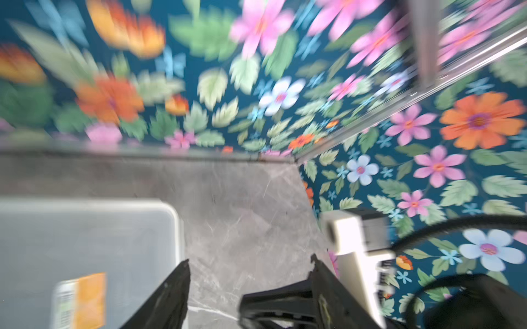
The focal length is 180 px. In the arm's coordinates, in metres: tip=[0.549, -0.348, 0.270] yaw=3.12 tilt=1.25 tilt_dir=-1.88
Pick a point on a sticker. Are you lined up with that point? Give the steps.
Sticker: at (79, 295)
Going straight down, the gripper lands at: (135, 301)
Error right in the image: about -0.060 m
Error up in the image: about 0.003 m
Image right, in the arm's axes = (cos(yaw), sin(yaw)) = (cos(3.12), sin(3.12)) = (-1.000, 0.022)
Image up, in the arm's axes = (-sin(yaw), cos(yaw)) = (-0.022, -1.000)
Move = error right * image right + error up * image up = -0.060 * (-1.000, 0.022) + 0.003 * (-0.022, -1.000) = (0.060, -0.004) m
Goal = tip + move = (0.549, -0.348) + (0.060, -0.004) = (0.609, -0.352) m
Distance to move = sqrt(0.060^2 + (-0.004)^2) = 0.060 m
Lined up (within 0.02 m)? 0.060 >= 0.02, so no
